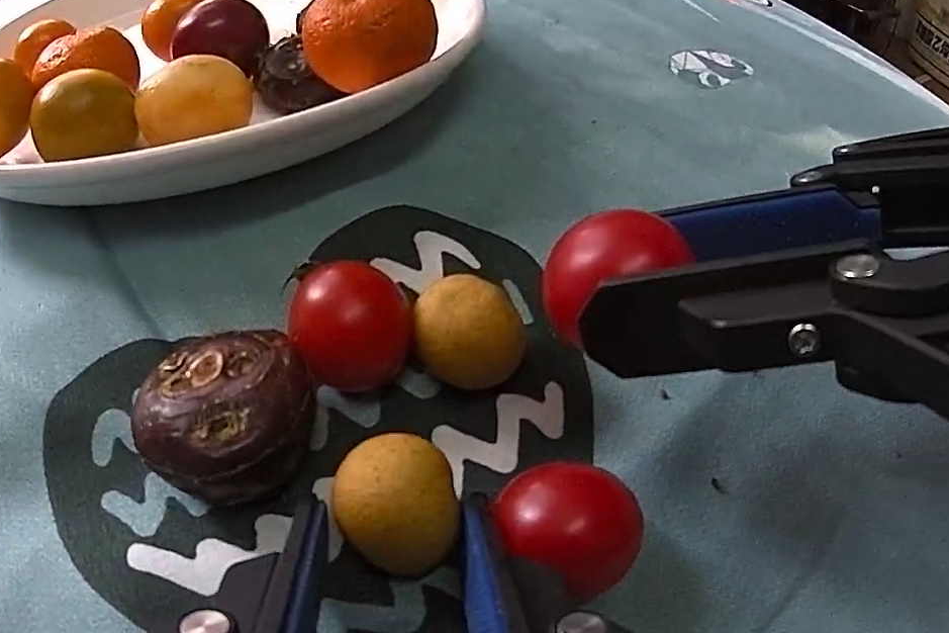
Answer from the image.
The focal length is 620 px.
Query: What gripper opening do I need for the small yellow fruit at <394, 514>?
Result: It's about 2.5cm across.
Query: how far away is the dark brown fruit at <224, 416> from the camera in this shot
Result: Its depth is about 12.1cm.
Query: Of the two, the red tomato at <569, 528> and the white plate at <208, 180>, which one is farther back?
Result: The white plate sits farther back.
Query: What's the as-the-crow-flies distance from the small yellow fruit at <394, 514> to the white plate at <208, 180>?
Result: roughly 11.6cm
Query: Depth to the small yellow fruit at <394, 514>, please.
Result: Around 11.1cm.
